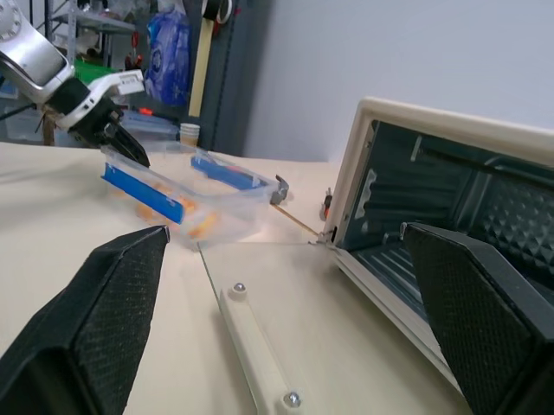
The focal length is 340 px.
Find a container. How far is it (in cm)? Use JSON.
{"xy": [210, 201], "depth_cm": 36.2}
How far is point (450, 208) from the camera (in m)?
0.433
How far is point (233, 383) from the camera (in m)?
0.214
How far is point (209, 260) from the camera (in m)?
0.351
